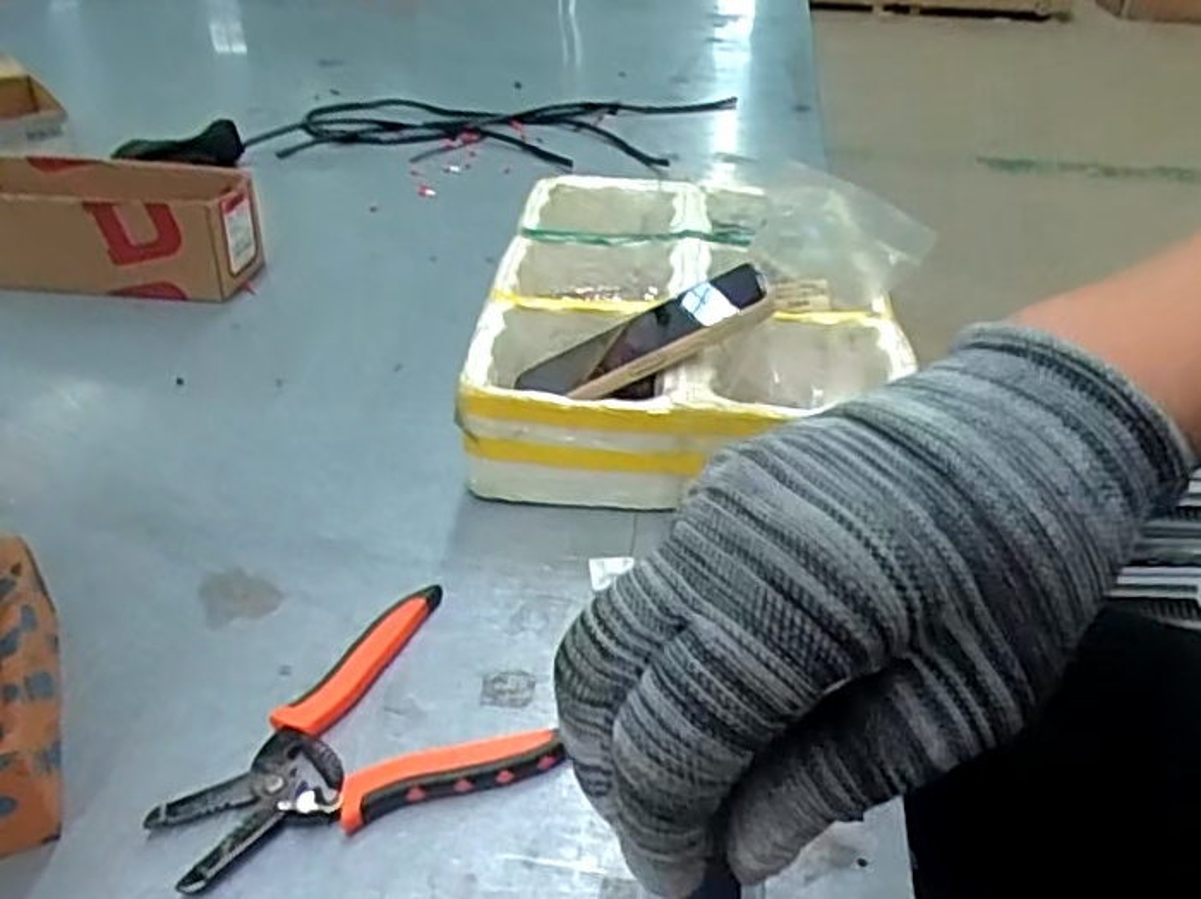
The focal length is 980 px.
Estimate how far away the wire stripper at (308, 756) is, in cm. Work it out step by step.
Edges: (143, 828), (440, 587)
Real span ≈ 16.7 cm
Apparent span = √((440 − 143)² + (828 − 587)²) = 382 px
Distance from the camera = focal length × real span / apparent span = 980 × 16.7 / 382 = 42.8 cm
